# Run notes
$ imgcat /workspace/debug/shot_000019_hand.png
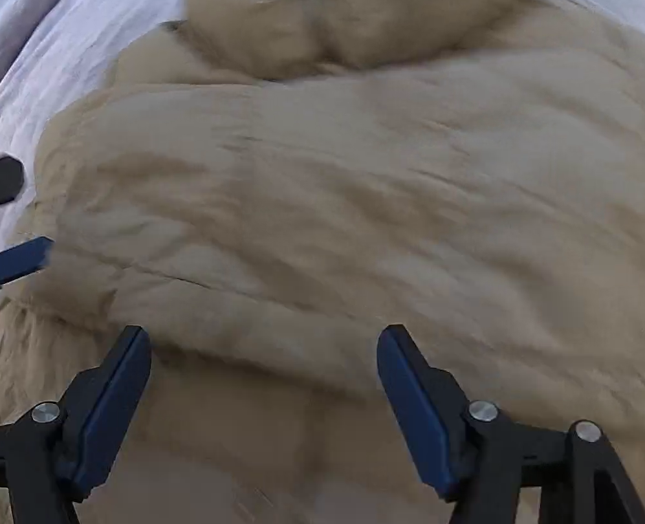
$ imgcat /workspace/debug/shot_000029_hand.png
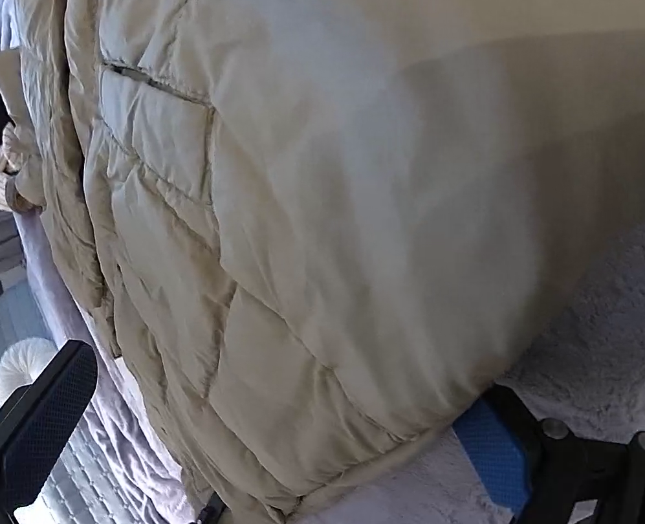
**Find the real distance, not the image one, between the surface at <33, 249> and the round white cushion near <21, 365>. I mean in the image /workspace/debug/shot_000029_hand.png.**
approx 643 millimetres

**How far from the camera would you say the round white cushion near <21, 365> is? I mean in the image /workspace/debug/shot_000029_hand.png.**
Around 1143 millimetres.

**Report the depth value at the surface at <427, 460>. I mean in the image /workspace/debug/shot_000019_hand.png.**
The surface at <427, 460> sits about 75 millimetres away.

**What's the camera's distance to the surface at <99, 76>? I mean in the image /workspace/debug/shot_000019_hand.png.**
I'd say 340 millimetres.

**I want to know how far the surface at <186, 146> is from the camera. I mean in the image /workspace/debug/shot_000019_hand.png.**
Maybe 213 millimetres.

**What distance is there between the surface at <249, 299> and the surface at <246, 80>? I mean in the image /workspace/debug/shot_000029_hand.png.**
roughly 66 millimetres

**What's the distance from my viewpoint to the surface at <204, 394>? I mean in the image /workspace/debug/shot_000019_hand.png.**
182 millimetres from the camera.

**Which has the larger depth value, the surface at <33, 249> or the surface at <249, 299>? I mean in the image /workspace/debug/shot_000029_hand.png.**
It would be the surface at <33, 249>.

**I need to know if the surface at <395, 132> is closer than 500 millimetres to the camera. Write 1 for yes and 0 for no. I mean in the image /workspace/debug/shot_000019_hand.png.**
1

